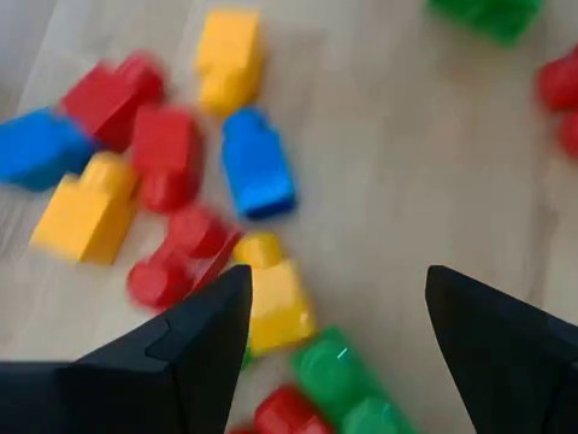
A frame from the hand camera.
Seen by the camera, which item is not farther right, the blue block at <257, 169> or the small red two-stud plastic brick at <166, 134>?

the small red two-stud plastic brick

To push the small red two-stud plastic brick at <166, 134> off the farther of the photo's left and right edges, which side of it do I poke, left or right?

left

